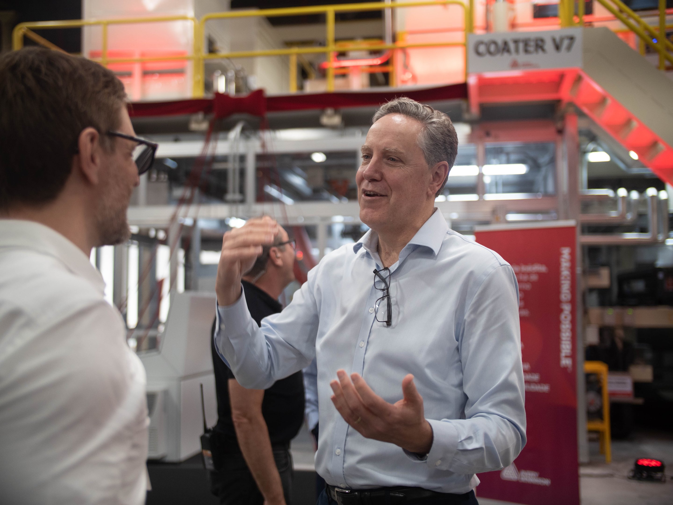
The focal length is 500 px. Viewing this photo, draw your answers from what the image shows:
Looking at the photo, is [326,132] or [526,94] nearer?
[526,94]

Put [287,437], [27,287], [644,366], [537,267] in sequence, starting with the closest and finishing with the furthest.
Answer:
[27,287]
[287,437]
[537,267]
[644,366]

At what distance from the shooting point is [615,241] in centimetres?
516

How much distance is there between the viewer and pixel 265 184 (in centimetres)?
658

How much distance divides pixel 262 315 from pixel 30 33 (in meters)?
6.52

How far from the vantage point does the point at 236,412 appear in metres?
1.99

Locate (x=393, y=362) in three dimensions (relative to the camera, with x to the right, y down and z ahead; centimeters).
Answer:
(15, 29, 133)

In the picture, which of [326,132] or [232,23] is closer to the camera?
[326,132]

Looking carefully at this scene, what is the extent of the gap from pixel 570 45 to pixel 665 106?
0.98 metres

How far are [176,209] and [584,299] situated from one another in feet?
17.2

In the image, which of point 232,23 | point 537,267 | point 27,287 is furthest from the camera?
point 232,23

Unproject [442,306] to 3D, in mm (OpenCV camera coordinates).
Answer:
(282, 144, 1339)

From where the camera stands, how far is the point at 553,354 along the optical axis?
3.95 metres

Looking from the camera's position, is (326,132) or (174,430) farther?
(326,132)

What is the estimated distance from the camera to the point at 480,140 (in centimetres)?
575

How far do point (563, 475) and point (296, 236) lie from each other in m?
3.72

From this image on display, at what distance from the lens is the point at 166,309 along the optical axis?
810 cm

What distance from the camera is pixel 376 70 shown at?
6.39 metres

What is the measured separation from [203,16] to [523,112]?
13.4 feet

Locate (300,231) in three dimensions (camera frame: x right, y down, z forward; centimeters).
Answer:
(-44, -26, 613)

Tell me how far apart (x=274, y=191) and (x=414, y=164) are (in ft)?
20.3

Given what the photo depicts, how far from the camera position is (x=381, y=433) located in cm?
104

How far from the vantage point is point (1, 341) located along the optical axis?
0.61 meters
